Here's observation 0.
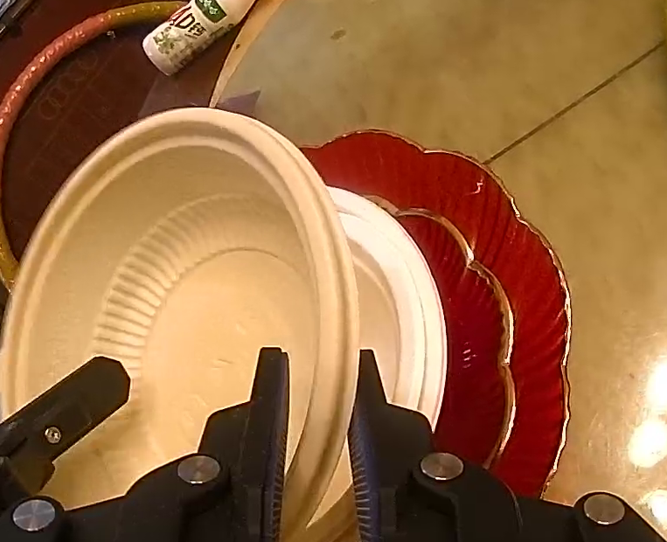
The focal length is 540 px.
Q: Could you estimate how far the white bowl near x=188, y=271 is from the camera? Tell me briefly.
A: I'd estimate 0.190 metres.
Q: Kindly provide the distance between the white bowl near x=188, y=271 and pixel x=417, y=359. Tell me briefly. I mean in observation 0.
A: I get 0.091 metres.
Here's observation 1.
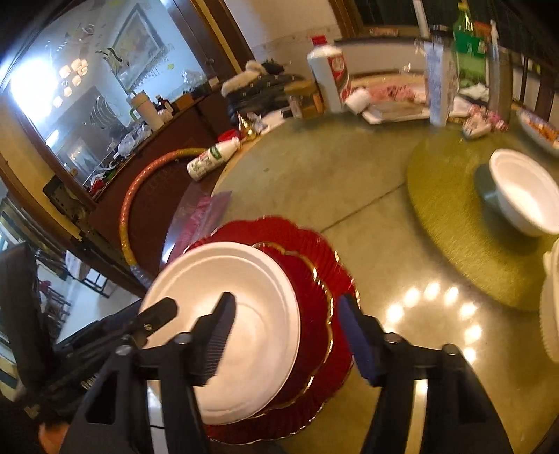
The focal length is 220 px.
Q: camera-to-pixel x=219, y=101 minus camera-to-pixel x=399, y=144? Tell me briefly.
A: About 0.851 metres further away.
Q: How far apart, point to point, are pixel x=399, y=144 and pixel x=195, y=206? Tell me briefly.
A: 0.428 metres or so.
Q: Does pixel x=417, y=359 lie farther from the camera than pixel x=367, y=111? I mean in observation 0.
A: No.
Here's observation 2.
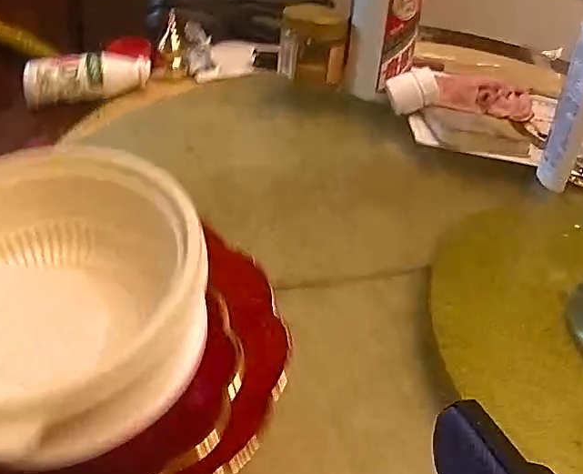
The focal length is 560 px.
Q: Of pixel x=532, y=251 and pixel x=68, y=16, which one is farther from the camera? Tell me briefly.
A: Pixel x=68, y=16.
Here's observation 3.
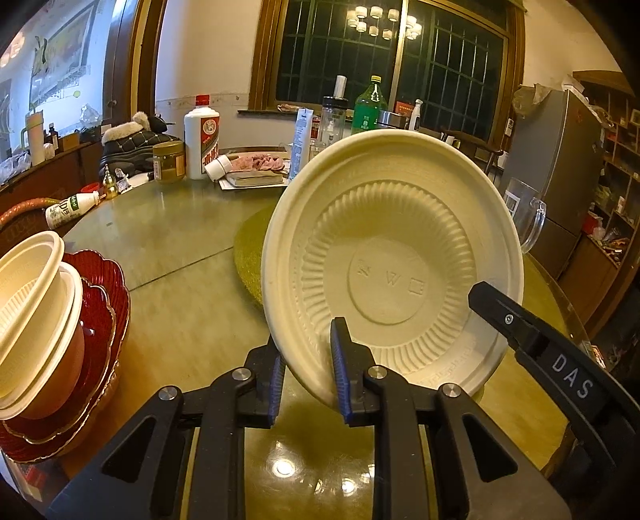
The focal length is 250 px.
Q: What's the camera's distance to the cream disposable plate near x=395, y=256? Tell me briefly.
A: Estimated at 0.147 metres.
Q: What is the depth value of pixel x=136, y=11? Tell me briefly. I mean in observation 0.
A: Somewhere near 1.046 metres.
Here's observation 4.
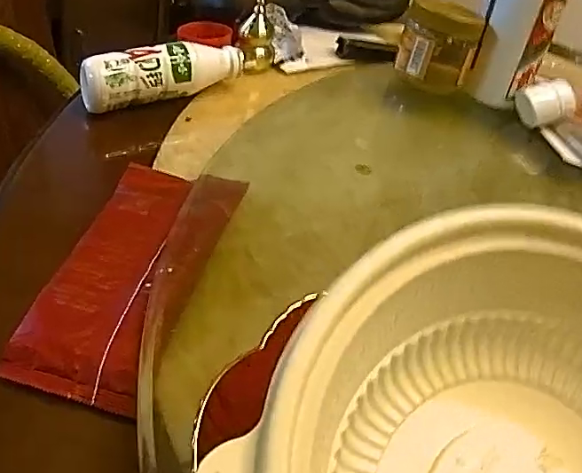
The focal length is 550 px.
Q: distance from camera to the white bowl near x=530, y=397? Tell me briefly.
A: Close to 0.145 metres.
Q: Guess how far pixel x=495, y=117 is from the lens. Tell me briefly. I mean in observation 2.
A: Its depth is about 0.582 metres.
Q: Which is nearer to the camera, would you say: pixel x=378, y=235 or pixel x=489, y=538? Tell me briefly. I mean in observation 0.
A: I'd say pixel x=489, y=538.
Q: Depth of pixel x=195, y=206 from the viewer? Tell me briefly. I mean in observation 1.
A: Roughly 0.437 metres from the viewpoint.
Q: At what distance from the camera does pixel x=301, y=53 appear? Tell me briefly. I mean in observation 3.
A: Looks like 1.303 metres.
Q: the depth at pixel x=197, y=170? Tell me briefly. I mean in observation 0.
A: That's 0.166 metres.
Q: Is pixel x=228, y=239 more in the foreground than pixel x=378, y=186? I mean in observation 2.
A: Yes.
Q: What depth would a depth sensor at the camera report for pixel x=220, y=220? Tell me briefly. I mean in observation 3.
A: Its depth is about 0.387 metres.
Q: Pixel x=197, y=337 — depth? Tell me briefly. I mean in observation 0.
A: That's 0.184 metres.
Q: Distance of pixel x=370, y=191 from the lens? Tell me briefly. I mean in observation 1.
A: Around 0.286 metres.
